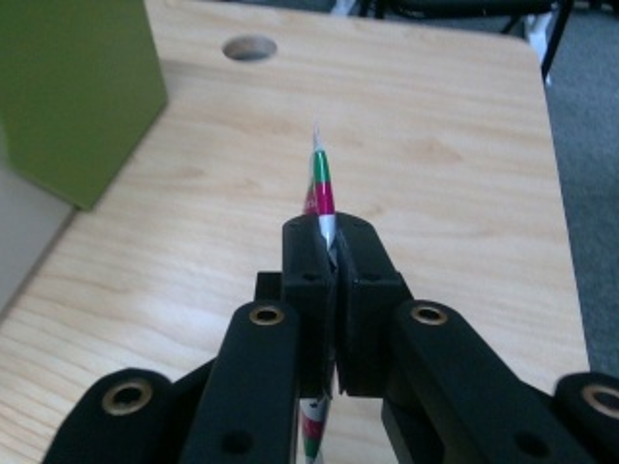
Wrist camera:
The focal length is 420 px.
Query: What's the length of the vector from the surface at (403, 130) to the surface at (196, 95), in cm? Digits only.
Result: 16.4
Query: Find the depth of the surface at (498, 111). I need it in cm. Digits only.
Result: 32.9
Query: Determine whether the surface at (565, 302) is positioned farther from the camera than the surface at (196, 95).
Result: No
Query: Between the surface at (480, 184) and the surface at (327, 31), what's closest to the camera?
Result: surface at (480, 184)
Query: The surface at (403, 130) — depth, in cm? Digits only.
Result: 31.0
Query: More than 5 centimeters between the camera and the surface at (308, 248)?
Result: Yes
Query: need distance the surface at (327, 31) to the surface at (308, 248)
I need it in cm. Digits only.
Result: 36.8
